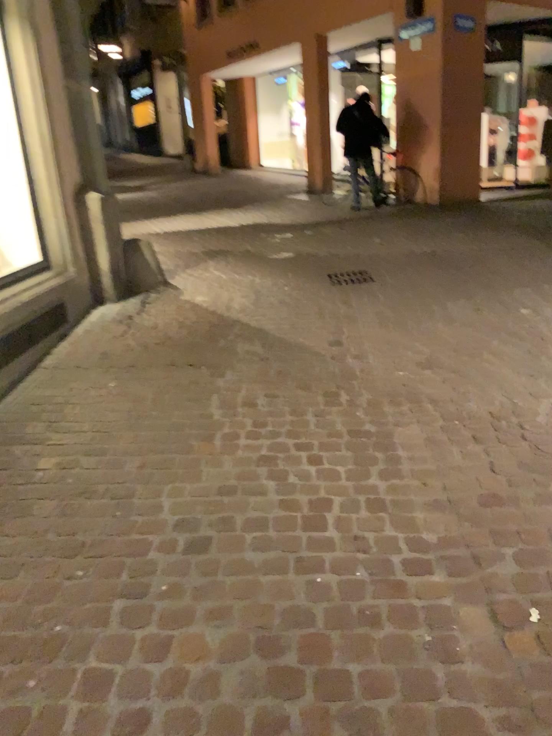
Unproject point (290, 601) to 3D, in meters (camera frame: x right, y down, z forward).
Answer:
(0.05, 0.70, 1.78)

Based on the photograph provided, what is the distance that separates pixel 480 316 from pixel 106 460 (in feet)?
8.61

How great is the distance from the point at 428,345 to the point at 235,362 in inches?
44.8

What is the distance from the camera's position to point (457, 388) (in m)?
3.03

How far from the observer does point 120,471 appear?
2.46 meters

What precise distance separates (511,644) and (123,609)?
1073 millimetres

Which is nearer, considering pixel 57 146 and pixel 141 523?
pixel 141 523

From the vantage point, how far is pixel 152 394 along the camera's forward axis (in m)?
3.17

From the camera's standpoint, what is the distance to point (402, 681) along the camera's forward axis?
151 centimetres

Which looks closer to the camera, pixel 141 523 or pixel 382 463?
pixel 141 523

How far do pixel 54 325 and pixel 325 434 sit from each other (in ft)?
7.09

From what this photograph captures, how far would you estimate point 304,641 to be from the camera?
1638 millimetres

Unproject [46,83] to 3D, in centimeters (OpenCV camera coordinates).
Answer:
(-156, -188, 416)

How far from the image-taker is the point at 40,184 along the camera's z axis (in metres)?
4.22

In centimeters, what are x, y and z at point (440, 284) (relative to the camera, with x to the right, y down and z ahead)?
(129, -59, 477)

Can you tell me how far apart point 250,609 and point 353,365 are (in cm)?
185

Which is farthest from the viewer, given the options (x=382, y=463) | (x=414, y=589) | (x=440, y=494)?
(x=382, y=463)

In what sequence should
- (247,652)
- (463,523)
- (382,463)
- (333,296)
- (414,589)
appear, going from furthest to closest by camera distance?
(333,296)
(382,463)
(463,523)
(414,589)
(247,652)

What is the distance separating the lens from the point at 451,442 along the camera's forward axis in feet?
8.38

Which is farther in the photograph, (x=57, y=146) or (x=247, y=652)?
(x=57, y=146)

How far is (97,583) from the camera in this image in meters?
1.87

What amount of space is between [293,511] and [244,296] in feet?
9.34

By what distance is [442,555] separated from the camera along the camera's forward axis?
6.32ft
